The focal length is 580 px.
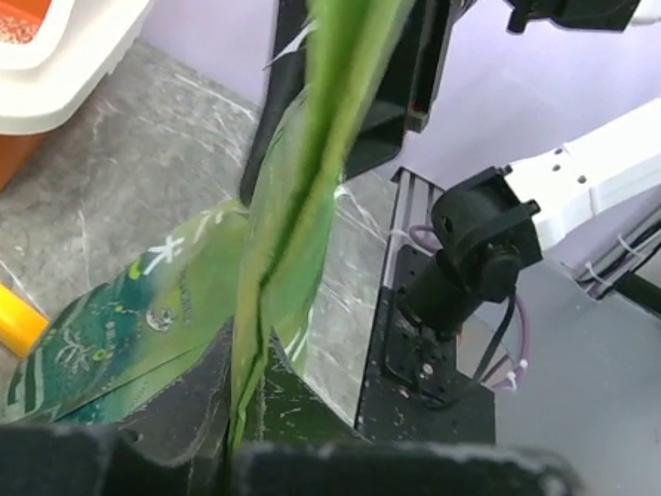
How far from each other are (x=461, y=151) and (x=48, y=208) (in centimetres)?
53.4

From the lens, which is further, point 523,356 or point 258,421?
point 523,356

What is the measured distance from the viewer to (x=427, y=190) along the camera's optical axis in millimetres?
795

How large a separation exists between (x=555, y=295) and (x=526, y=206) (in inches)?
12.86

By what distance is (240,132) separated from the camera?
66.8 centimetres

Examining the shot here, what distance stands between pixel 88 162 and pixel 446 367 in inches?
14.43

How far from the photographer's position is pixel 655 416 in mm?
653

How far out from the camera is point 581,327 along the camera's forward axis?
28.35 inches

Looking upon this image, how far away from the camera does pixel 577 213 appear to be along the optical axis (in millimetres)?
468

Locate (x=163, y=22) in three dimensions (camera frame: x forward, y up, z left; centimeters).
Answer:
(74.5, 29.4, 21.8)

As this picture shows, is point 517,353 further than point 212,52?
No

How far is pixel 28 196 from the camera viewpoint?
1.417 ft

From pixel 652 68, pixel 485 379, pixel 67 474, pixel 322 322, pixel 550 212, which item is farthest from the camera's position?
pixel 652 68

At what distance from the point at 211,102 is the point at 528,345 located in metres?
0.450

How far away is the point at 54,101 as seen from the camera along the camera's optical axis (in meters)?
0.349

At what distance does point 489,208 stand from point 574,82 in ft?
1.097

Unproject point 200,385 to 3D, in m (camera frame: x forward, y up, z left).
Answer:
(0.096, -0.023, 0.022)

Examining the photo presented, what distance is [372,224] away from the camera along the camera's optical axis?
2.175 feet

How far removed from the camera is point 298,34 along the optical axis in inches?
9.67

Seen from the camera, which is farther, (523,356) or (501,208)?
(523,356)

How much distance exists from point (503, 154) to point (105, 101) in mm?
495

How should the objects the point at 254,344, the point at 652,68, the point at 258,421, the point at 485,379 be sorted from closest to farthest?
the point at 258,421 < the point at 254,344 < the point at 485,379 < the point at 652,68

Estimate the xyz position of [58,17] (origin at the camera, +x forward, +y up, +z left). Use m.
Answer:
(0.368, 0.152, 0.178)
